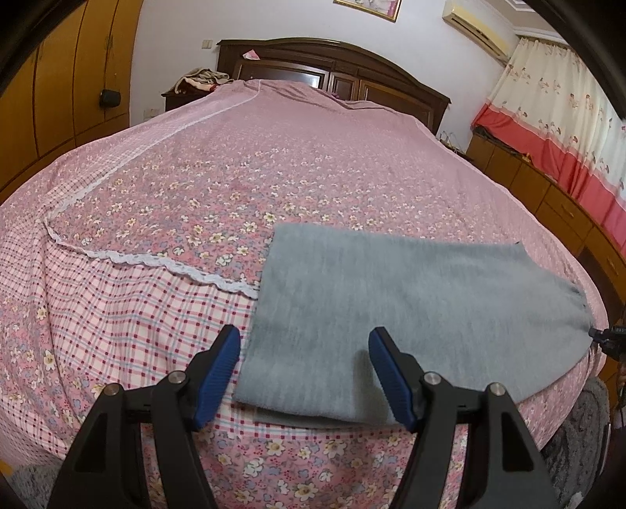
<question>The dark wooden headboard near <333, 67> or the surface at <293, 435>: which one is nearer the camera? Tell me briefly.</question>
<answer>I'd say the surface at <293, 435>.</answer>
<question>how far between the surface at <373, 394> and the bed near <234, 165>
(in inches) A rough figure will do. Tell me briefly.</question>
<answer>Roughly 12 inches in a straight line.</answer>
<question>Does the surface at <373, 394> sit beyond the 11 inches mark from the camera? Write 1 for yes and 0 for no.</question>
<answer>0</answer>
